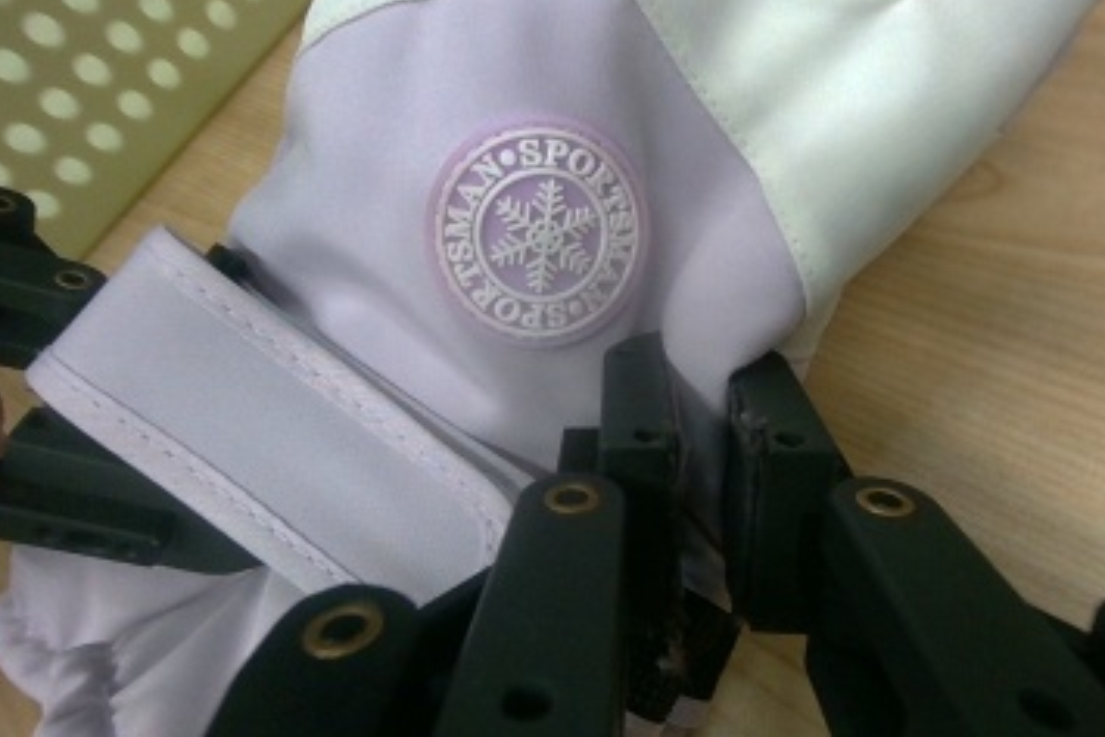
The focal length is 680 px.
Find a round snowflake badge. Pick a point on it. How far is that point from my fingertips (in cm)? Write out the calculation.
Where the fingertips would meet: at (674, 402), depth ≈ 11.2 cm
Round snowflake badge: at (536, 228), depth ≈ 8.2 cm
Forward = object depth − fingertip depth = 8.2 − 11.2 = -3.0 cm
Right of the fingertips ≈ -1.9 cm
Down from the fingertips ≈ -2.3 cm
Total distance = √(forward² + right² + down²) = √((-3.0)² + (-1.9)² + (-2.3)²) = 4.2 cm
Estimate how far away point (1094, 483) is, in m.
0.128
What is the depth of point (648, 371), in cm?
8.7
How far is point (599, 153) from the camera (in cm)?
8.1
